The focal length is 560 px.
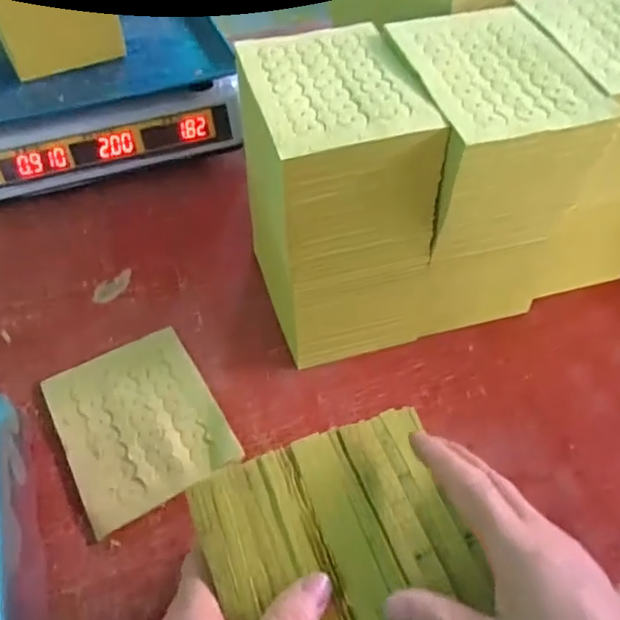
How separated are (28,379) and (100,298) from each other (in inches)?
4.10

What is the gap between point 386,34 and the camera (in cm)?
44.6

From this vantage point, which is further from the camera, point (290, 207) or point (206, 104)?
point (206, 104)

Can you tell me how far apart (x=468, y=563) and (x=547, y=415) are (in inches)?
8.61

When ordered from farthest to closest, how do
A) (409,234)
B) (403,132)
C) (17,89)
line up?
(17,89) > (409,234) > (403,132)

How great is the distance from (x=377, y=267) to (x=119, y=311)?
0.26 metres

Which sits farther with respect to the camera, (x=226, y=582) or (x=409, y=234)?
(x=409, y=234)

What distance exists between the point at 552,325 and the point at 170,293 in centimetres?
37.7

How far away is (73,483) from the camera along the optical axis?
444 mm

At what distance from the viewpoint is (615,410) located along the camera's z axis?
485 millimetres

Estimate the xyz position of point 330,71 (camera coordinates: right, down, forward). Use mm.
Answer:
(16, -182, 428)

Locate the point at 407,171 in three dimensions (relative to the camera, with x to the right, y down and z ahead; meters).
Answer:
(0.069, -0.098, 0.398)

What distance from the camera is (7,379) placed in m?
0.50

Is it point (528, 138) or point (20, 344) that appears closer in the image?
point (528, 138)

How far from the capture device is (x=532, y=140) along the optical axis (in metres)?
0.38

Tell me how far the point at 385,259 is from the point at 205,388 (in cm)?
19.3

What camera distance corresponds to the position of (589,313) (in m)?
0.55

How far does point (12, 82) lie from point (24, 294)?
24.7cm

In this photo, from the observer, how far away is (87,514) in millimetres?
429

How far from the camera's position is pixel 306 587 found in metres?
0.29

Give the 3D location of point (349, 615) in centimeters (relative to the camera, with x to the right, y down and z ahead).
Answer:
(2.1, 15.7, 28.8)

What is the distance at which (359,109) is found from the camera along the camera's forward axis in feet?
1.29

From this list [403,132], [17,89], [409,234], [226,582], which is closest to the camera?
[226,582]
